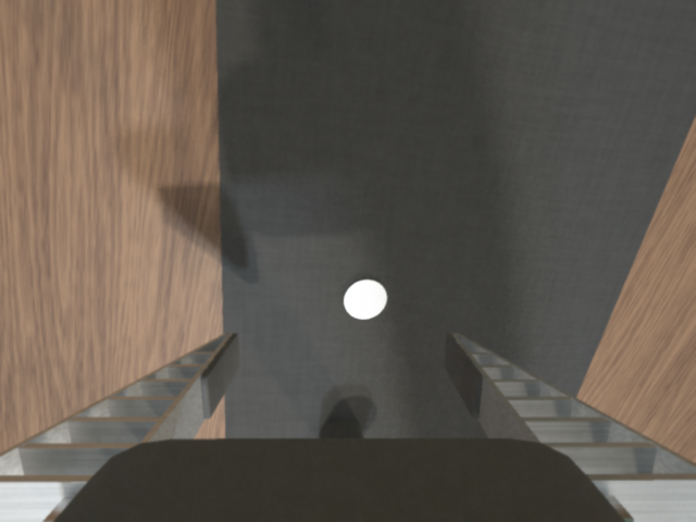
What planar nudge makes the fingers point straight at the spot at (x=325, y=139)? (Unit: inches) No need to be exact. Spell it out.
Zero inches to the left; three inches up.

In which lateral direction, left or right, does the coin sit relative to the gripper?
Right.

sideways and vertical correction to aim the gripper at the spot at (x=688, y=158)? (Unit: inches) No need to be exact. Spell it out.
Eight inches to the right; three inches up.

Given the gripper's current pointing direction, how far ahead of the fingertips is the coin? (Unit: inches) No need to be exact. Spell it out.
Two inches.

